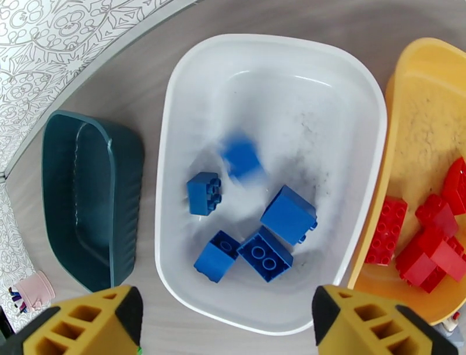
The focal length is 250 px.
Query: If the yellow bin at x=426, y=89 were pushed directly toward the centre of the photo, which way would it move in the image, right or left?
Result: left
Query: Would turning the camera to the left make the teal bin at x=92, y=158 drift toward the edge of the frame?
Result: no
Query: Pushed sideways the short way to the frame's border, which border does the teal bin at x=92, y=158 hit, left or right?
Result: left
